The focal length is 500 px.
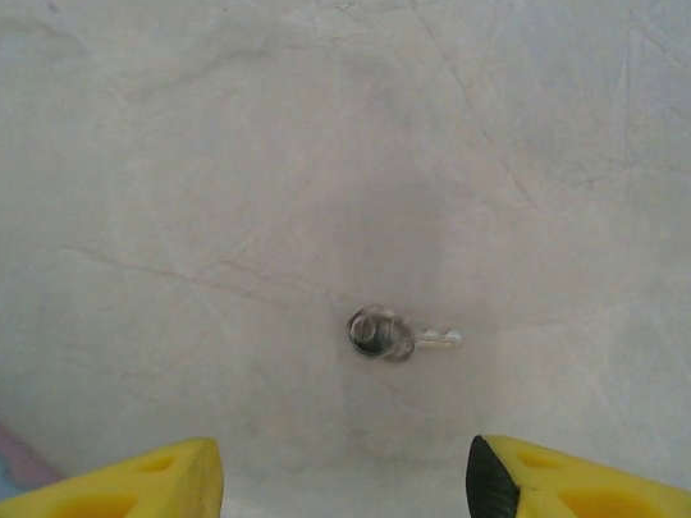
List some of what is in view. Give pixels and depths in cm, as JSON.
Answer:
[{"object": "worktop", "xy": [126, 157], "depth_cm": 13.6}, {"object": "key", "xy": [388, 335], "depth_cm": 13.4}]

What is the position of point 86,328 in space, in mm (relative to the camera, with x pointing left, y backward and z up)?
(73, -140, -20)

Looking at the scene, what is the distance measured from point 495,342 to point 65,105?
5.20 inches

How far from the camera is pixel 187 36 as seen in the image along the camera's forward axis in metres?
0.132

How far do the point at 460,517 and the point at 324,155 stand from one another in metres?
0.105

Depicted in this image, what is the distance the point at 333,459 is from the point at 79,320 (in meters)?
0.081

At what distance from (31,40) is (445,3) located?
11.0cm

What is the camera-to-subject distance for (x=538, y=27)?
12.6 centimetres

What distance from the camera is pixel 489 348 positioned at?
13.2 centimetres

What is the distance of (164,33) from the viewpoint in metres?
0.132

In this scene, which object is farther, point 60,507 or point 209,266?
point 209,266

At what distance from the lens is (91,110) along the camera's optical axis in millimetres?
135

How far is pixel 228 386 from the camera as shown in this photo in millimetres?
138

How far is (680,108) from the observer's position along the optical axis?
12.5 cm

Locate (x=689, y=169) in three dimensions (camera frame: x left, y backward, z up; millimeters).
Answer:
(-85, -126, 22)

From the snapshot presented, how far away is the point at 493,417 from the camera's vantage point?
133mm

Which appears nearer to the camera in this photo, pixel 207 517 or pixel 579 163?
pixel 207 517
